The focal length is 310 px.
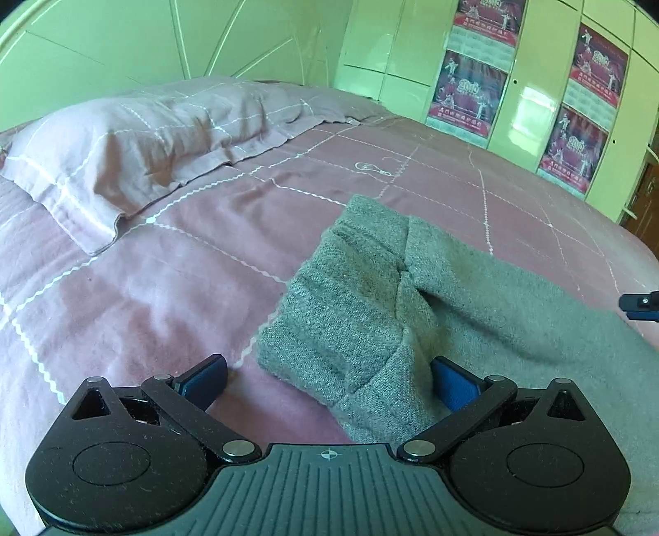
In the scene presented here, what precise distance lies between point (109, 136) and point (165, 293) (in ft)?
0.603

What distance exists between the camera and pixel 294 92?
0.616 metres

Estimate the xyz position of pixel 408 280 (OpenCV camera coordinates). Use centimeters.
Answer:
(4.0, -0.3, 14.9)

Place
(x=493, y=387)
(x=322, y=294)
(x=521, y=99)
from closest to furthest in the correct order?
(x=493, y=387) → (x=322, y=294) → (x=521, y=99)

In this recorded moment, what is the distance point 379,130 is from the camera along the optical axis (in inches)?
25.28

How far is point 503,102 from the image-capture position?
127.1 cm

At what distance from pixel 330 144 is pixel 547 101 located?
61.87 inches

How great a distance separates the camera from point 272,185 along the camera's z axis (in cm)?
31.3

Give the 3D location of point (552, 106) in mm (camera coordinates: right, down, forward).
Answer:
(1239, -982, 1151)

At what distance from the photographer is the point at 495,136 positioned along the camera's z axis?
139.8 cm

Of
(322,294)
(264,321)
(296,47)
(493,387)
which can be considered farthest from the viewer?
(296,47)

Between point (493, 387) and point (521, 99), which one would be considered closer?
point (493, 387)

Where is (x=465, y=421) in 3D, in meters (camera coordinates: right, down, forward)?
(0.036, 0.035, 0.069)

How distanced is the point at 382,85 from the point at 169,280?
176.3 centimetres

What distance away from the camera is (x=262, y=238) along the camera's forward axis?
0.738ft

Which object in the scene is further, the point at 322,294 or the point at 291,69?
the point at 291,69

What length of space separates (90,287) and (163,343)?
74 millimetres

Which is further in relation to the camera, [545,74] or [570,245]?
[545,74]

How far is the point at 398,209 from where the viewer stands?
0.334 m

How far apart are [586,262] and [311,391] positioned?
1.651 ft

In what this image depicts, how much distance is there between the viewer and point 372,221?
17.7cm

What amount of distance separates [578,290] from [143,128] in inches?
21.42

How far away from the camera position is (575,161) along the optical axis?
125.5 cm
